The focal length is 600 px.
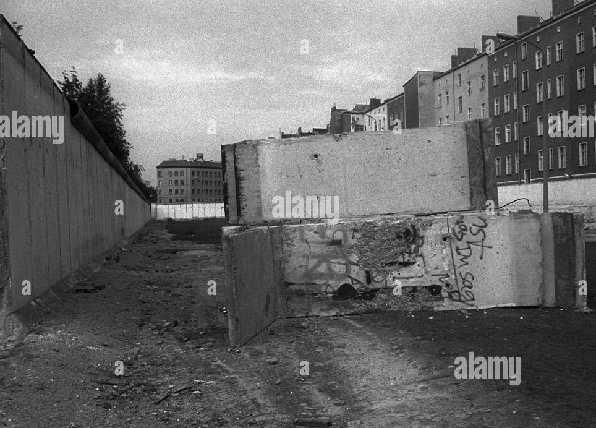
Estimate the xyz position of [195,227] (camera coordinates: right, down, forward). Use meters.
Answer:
(-7.32, 1.01, 43.34)

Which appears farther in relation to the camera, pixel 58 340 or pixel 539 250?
pixel 539 250

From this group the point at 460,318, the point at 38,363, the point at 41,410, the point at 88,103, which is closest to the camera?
the point at 41,410

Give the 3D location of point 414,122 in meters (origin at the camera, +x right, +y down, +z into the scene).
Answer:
(13.66, -10.65, 70.97)

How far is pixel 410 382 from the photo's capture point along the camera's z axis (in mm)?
5233

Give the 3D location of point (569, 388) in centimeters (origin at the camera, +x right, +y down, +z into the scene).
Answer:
(216, 138, 473)

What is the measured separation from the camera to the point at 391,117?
7907 cm

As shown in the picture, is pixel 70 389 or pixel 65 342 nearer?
pixel 70 389

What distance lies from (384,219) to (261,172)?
1954 millimetres

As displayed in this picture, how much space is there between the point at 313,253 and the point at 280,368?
2.51 meters

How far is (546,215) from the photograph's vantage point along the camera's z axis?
793 centimetres

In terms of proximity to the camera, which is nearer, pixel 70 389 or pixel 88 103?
pixel 70 389

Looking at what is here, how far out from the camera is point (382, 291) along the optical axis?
320 inches

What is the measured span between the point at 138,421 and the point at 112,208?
47.3 ft

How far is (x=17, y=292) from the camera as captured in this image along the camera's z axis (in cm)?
604

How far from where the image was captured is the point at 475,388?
492 centimetres

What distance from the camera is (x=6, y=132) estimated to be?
5.99m

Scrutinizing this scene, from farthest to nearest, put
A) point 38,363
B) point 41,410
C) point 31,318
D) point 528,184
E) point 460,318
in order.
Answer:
point 528,184
point 460,318
point 31,318
point 38,363
point 41,410

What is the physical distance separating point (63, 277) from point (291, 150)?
12.4ft

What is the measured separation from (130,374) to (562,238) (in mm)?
5613

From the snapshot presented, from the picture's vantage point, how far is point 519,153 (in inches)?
2094

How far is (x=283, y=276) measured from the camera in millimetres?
8118

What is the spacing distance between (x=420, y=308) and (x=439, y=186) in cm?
174
